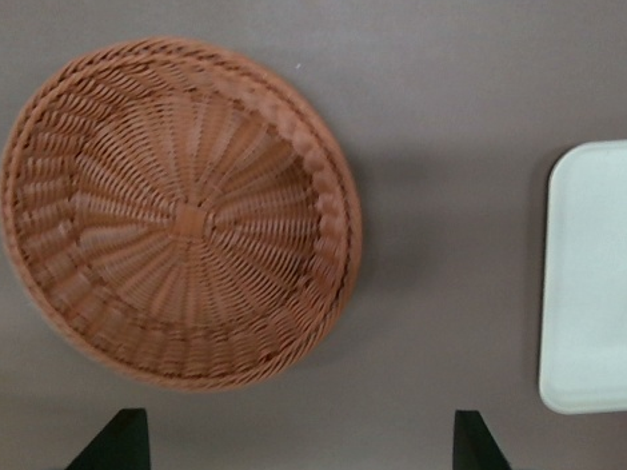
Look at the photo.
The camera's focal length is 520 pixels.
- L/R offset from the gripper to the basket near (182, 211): Left: 127 millimeters.
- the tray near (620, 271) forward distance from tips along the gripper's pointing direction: 311 millimeters.
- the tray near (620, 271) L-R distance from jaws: Right: 269 millimeters.
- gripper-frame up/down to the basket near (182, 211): Up: 38 millimeters.
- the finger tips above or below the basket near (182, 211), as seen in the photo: Below.
